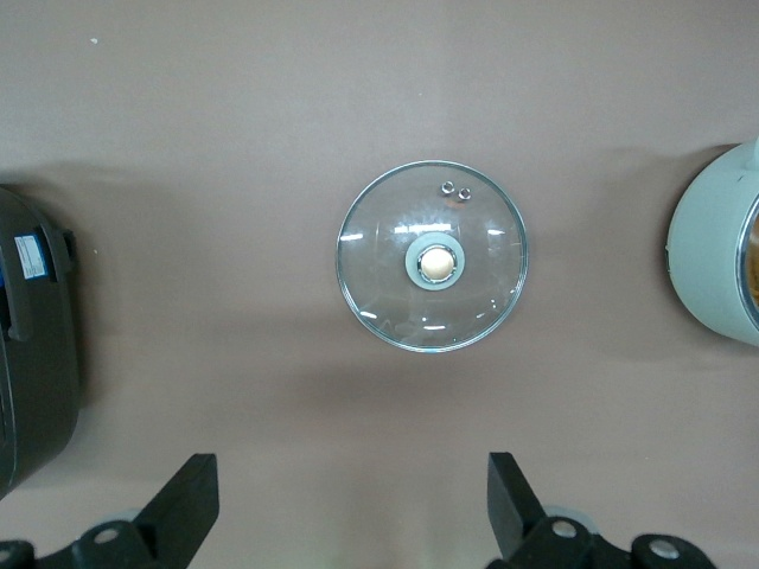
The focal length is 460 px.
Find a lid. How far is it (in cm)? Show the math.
Pixel: (433, 257)
Edges: (337, 256), (527, 256)
Size in pixels = 527 - 337 = 190 px
True size: about 23.6 cm
Depth = focal length * true size / size in pixels = 460 * 23.6 / 190 = 57.1 cm
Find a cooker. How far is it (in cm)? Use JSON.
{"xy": [30, 345], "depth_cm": 47.0}
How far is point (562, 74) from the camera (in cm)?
53.6
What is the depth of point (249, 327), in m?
0.59
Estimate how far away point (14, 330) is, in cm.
44.3
